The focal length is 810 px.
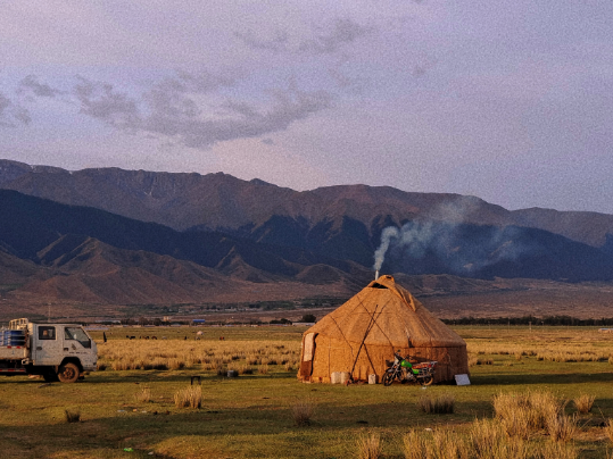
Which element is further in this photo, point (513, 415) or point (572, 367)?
point (572, 367)

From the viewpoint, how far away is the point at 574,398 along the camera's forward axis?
2126 centimetres

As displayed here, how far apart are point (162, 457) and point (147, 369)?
69.4 feet

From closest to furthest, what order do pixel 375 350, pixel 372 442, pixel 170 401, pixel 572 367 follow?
pixel 372 442 → pixel 170 401 → pixel 375 350 → pixel 572 367

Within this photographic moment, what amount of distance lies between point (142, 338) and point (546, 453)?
196 feet

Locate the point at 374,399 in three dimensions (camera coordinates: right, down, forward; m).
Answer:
(1.86, 4.65, 22.26)

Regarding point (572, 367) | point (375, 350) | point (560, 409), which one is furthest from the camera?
point (572, 367)

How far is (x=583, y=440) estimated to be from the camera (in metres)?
14.8

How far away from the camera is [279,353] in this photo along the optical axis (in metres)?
44.6

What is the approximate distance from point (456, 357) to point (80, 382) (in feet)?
42.3

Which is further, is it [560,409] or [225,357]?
[225,357]

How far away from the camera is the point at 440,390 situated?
24553 millimetres

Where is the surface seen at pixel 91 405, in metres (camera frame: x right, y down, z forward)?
(-5.46, 4.46, 20.37)

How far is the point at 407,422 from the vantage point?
17.5 meters

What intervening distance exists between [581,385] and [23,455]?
1918 cm

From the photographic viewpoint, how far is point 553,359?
136 ft

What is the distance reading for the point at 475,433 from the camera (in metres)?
12.6

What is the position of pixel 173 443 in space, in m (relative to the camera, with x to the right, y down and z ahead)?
(-2.36, 3.80, 14.28)

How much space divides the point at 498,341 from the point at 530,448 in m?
54.9

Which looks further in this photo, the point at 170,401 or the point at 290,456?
the point at 170,401

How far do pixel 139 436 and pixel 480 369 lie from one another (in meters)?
22.0

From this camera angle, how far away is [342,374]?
2722 cm

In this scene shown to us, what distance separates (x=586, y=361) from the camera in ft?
133
